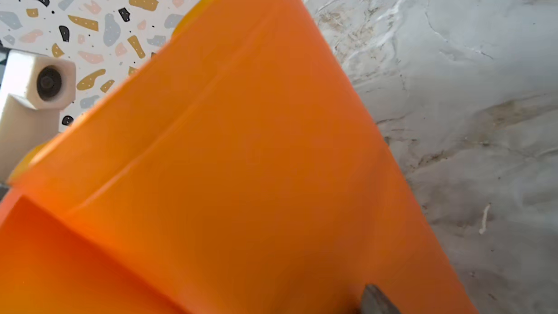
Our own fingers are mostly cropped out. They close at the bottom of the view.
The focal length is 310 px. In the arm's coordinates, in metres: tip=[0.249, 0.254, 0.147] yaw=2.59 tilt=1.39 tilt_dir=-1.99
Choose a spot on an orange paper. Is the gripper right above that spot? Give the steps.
Orange paper: at (213, 212)
Where the gripper would land: (256, 302)
Offset right in the picture ≈ 0.018 m (measured in the arm's xy plane; from this camera angle, the point appears left of the landing spot)
Offset up in the picture ≈ -0.001 m
Picture right, in the arm's axes = (cos(yaw), sin(yaw)) = (cos(2.59), sin(2.59)) = (-0.852, 0.524)
Picture up, in the arm's axes = (-sin(yaw), cos(yaw)) = (-0.524, -0.852)
Move = offset right × picture right + offset up × picture up = 0.018 × (-0.852, 0.524) + (-0.001) × (-0.524, -0.852) = (-0.015, 0.010) m
Target = tip + move = (0.249, 0.254) + (-0.015, 0.010) = (0.234, 0.264) m
Distance to move = √((-0.015)² + 0.010²) = 0.018 m
Lined up (within 0.02 m)? 0.018 < 0.02, so yes
